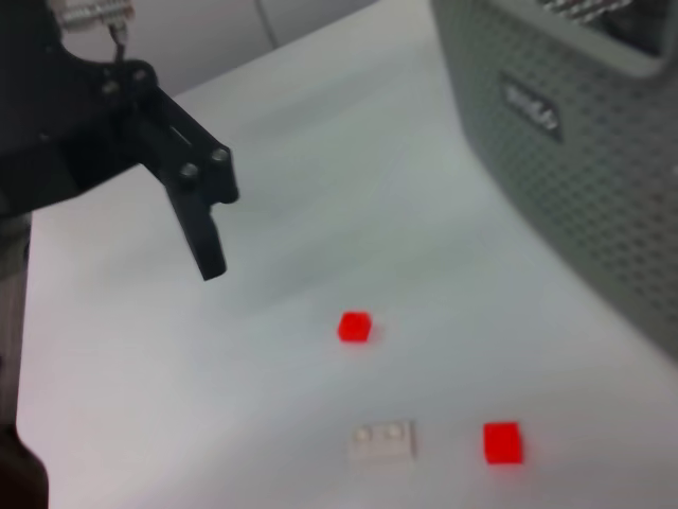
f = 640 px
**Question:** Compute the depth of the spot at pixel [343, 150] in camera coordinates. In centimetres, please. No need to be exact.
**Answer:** 52 centimetres.

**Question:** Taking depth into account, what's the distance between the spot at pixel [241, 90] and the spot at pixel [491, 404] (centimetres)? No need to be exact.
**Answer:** 46 centimetres.

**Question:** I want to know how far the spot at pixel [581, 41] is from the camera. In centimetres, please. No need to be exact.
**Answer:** 23 centimetres.

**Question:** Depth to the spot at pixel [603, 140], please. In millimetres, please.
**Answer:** 252 millimetres.

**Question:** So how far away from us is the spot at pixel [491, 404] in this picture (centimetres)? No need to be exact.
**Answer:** 32 centimetres.

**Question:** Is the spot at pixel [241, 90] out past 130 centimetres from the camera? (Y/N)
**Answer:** N.

